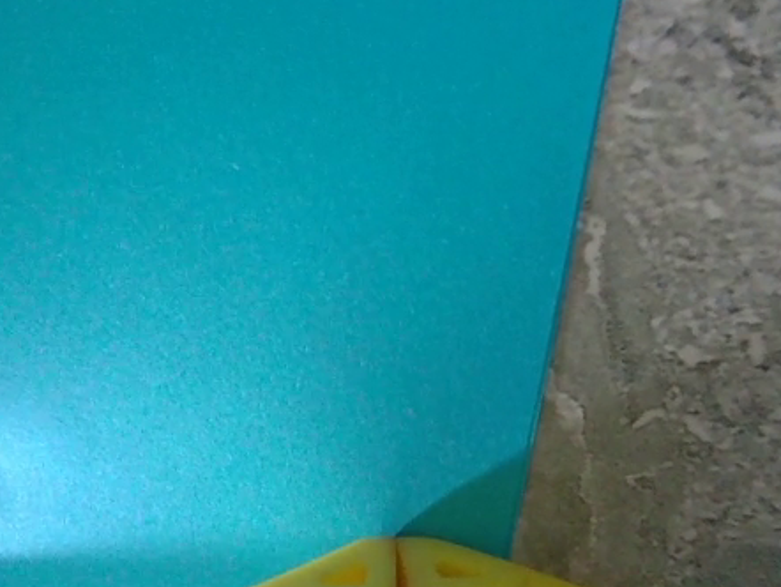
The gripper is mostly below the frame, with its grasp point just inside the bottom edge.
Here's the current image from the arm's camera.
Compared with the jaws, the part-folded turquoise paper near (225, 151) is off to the left.
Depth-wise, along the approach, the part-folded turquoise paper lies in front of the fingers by 1.1 cm.
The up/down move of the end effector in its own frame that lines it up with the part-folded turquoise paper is 5.4 cm up.
